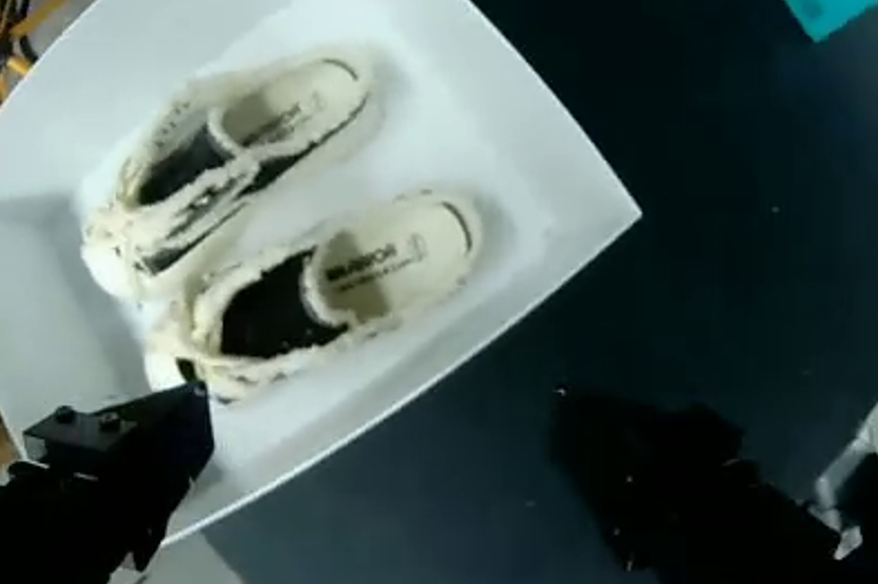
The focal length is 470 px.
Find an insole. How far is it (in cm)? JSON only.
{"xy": [393, 264], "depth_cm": 30.9}
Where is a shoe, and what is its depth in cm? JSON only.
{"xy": [299, 96], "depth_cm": 33.2}
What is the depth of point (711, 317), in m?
0.302
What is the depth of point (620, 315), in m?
0.314
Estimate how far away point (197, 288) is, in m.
0.289
